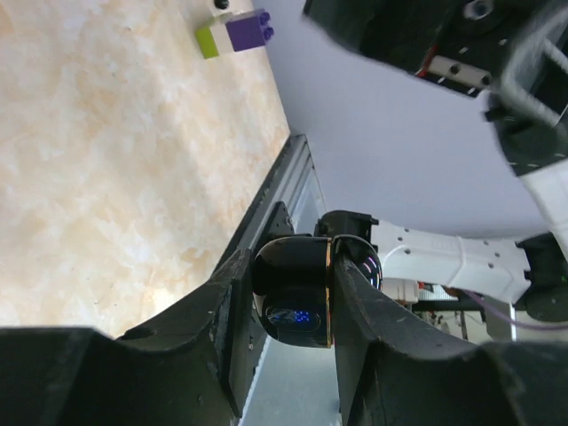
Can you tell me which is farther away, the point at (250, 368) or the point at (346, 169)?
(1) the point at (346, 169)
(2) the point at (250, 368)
(1)
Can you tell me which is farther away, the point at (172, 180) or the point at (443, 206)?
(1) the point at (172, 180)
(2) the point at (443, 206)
(2)
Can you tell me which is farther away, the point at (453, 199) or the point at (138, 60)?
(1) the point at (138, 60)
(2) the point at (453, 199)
(2)
